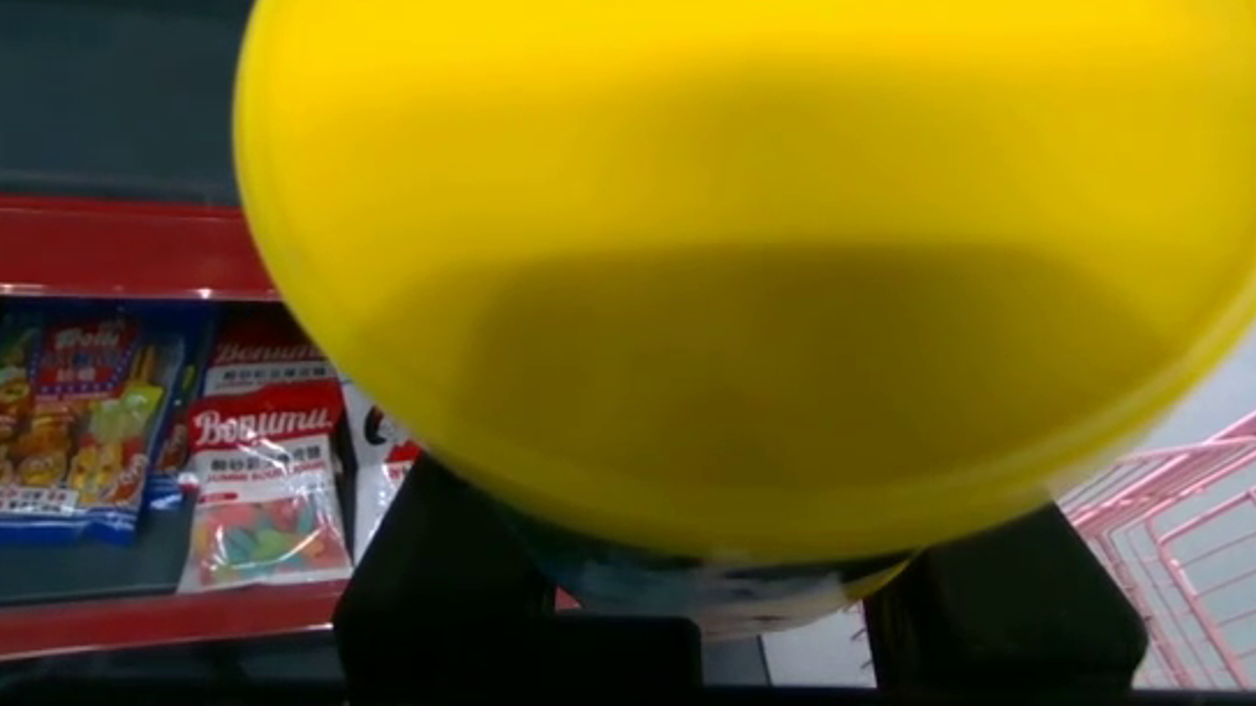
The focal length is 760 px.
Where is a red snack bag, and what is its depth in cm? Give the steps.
Position in the image: (267, 521)
Edges: (254, 393), (265, 582)
Apparent size = sqrt((265 - 254)^2 + (582 - 393)^2) = 189 px
Actual size: about 16.2 cm
Distance from the camera = focal length * actual size / apparent size = 760 * 16.2 / 189 = 65.1 cm
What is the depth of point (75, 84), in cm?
33.9
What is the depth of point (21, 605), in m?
0.569
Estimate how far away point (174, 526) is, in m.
0.616
